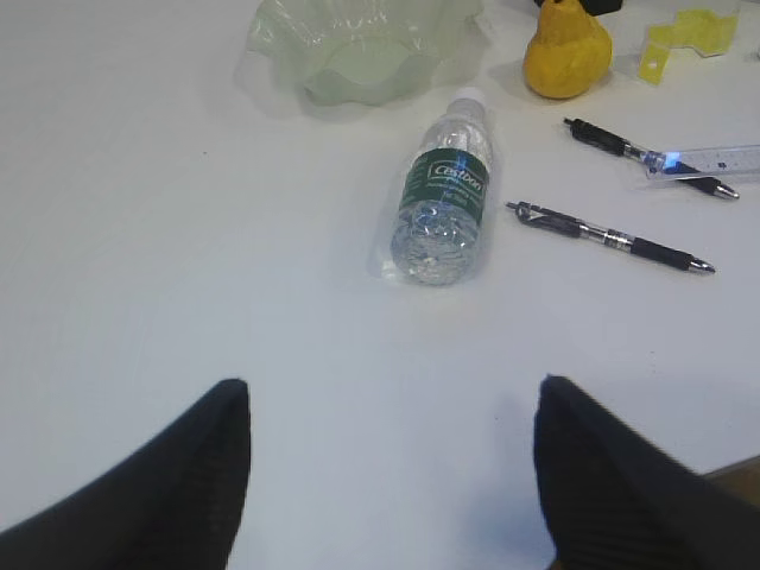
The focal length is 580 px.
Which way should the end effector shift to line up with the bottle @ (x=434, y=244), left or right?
right
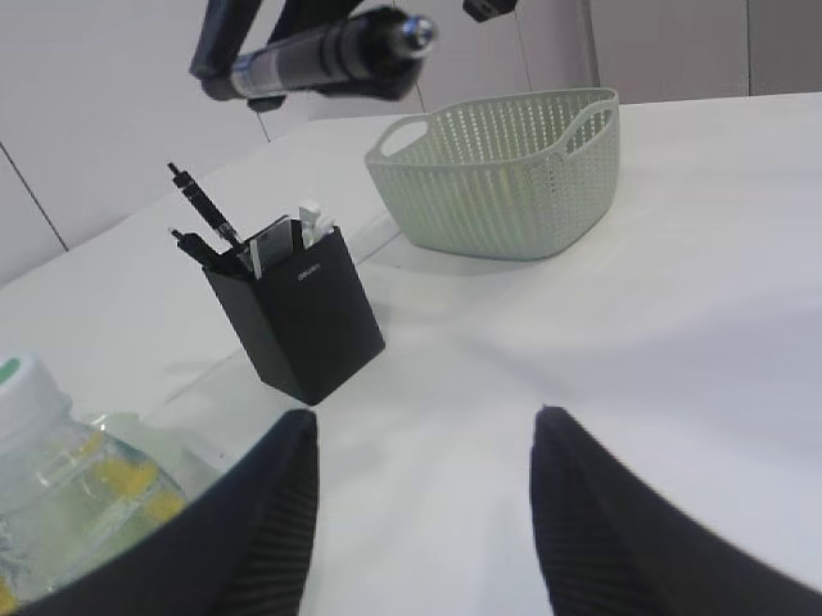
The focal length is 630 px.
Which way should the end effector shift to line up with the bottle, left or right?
left
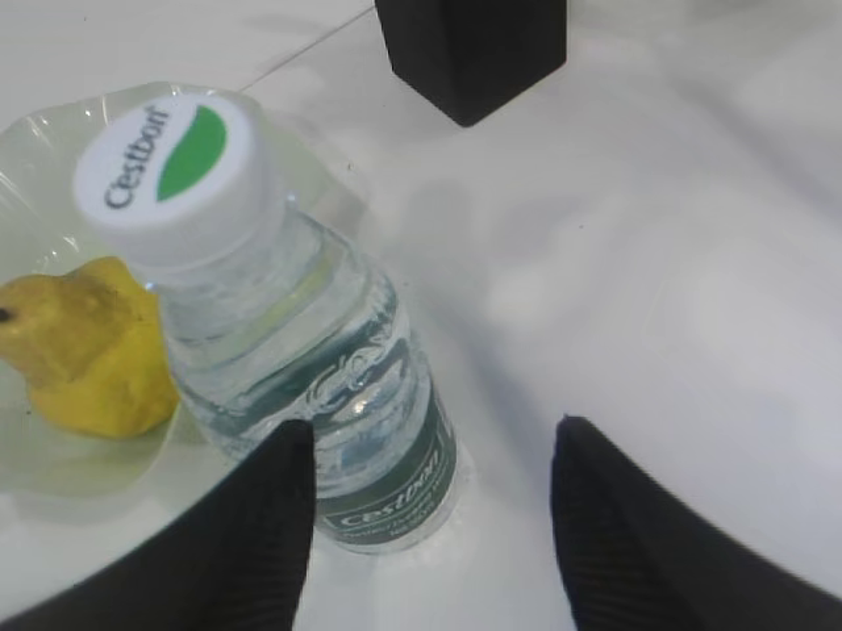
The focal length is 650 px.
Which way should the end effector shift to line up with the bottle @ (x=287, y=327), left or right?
left
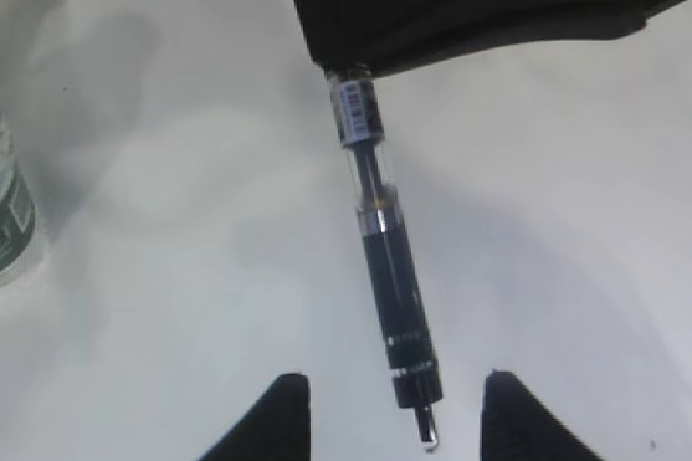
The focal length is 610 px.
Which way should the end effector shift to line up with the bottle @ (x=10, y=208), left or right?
left
